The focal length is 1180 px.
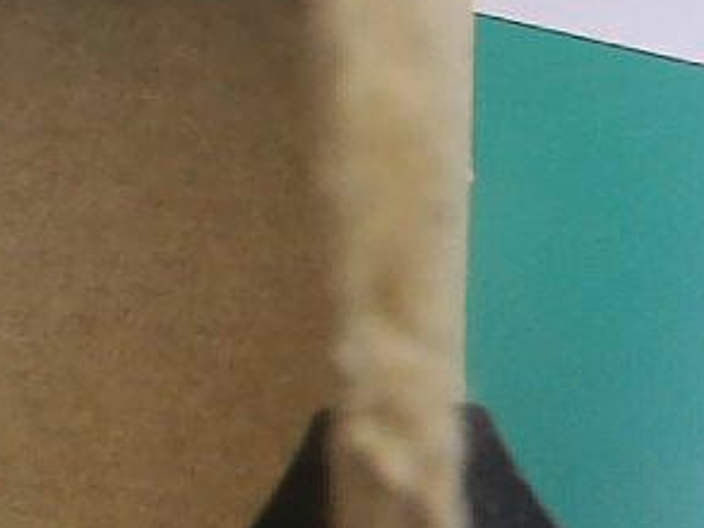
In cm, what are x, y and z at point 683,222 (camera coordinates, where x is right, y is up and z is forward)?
(15.6, 2.0, 55.4)

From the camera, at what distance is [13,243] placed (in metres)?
0.18

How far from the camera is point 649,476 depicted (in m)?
0.49

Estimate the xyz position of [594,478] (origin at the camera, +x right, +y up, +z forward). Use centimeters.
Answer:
(10.0, -8.8, 49.6)

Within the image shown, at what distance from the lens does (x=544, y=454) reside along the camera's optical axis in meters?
0.51

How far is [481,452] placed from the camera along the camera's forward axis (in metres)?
0.11

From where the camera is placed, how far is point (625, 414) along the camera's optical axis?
508 millimetres

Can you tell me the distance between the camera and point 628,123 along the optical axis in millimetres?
597

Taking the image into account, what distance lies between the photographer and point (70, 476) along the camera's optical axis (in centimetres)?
18.4

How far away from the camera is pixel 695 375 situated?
0.51 metres

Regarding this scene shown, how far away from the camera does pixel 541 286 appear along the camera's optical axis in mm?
557

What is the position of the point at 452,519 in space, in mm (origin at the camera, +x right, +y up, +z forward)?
(8, -20, 96)
